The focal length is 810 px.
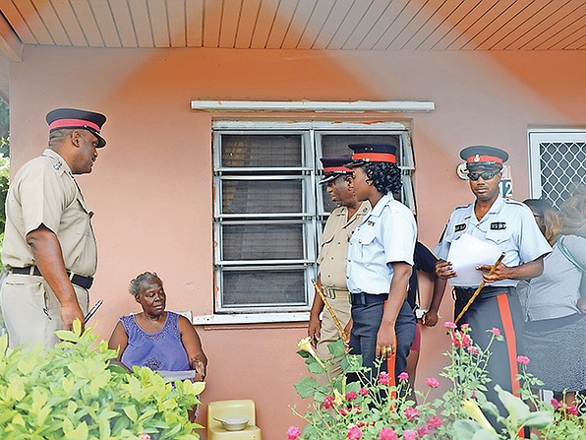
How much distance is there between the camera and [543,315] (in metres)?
4.07

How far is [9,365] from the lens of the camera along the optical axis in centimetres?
188

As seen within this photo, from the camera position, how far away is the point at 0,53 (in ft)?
15.6

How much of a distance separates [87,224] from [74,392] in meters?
1.59

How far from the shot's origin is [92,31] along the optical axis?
4503 mm

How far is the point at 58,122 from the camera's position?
3.25 m

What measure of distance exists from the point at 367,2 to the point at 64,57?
1829 millimetres

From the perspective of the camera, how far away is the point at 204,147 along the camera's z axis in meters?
4.81

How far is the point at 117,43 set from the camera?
471 cm

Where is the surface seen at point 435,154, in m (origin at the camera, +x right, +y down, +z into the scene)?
(0.87, -0.40, 4.96)

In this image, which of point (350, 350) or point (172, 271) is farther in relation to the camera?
point (172, 271)

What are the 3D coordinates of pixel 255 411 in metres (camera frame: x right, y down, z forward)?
(-0.22, 1.09, 4.65)

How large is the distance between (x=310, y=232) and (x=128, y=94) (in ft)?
4.44

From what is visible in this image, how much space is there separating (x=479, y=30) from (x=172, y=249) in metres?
2.16

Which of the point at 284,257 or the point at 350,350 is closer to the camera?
the point at 350,350

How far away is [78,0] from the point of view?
13.2 feet

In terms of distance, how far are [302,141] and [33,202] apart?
2.34 meters

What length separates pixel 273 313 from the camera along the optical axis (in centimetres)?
477

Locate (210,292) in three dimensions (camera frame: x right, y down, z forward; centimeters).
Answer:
(-48, 42, 472)

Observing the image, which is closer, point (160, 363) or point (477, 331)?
point (477, 331)

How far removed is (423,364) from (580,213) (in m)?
1.28
